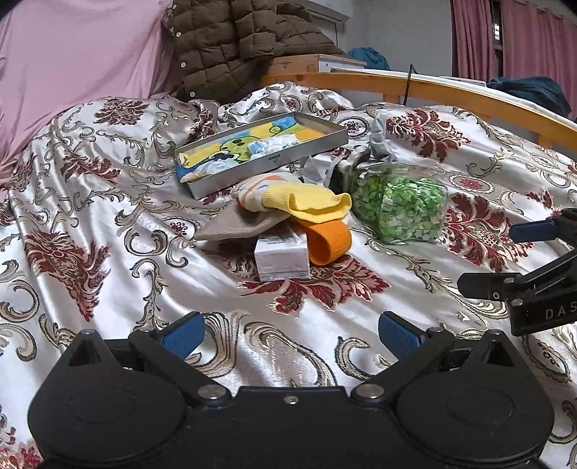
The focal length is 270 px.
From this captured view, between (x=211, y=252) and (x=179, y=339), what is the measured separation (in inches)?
8.10

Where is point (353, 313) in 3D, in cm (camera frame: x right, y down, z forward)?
(4.9, 5.0, 21.0)

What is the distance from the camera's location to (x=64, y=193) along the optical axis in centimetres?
35.1

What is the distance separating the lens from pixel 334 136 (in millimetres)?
526

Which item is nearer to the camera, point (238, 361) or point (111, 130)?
point (238, 361)

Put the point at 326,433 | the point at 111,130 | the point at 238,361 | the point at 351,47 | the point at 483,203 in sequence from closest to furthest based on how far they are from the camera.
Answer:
the point at 326,433
the point at 238,361
the point at 483,203
the point at 111,130
the point at 351,47

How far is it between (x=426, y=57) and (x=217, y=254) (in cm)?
309.1

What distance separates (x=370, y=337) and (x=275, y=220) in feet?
0.482

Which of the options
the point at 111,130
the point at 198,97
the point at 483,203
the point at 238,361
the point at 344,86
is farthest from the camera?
the point at 198,97

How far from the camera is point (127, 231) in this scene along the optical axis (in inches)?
11.92

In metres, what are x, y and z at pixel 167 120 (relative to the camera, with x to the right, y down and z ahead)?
(-0.335, -0.351, 0.612)

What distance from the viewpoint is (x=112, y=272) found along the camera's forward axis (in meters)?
0.252

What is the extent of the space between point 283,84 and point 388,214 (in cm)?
64.8

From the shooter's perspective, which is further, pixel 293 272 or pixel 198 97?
pixel 198 97

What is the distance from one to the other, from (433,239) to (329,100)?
1.850 feet

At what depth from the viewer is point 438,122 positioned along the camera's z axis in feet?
1.614

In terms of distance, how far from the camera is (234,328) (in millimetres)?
183

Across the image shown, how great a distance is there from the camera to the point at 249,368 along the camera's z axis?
0.159 meters

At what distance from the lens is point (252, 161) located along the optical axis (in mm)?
470

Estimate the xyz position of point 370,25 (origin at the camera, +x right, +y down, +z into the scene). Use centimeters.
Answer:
(87.9, -252.7, 214.7)

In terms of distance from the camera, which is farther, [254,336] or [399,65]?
[399,65]

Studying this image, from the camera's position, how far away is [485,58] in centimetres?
160.8

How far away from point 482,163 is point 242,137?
57.4 centimetres
